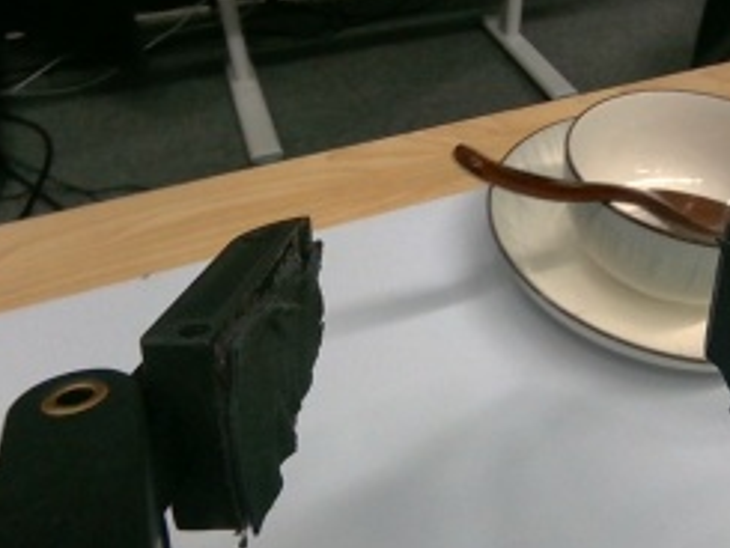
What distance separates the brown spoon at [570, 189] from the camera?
I'd estimate 9.2 in.

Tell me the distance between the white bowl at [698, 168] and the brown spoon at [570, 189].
It comes to 4.3 in.

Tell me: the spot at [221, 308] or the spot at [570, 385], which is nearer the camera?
The spot at [221, 308], I think.

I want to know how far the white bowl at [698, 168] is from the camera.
It's roughly 11.7 in from the lens.

